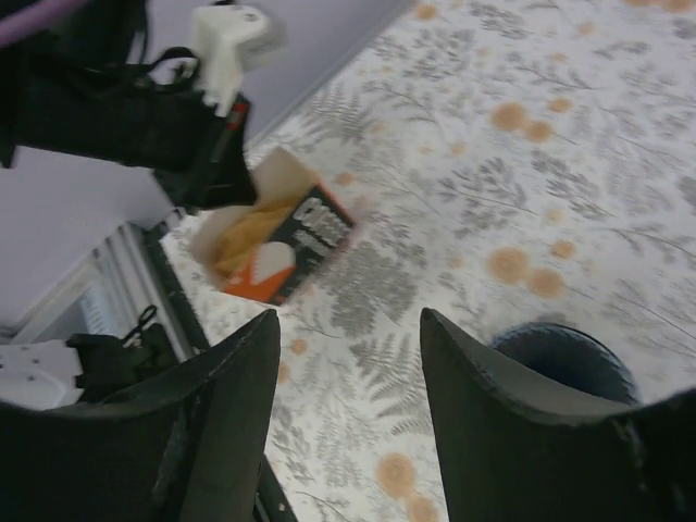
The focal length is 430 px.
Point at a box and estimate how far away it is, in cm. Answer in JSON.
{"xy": [318, 225], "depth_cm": 43.1}
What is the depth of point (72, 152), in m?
0.26
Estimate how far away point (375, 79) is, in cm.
59.2
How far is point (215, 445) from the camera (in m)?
0.08
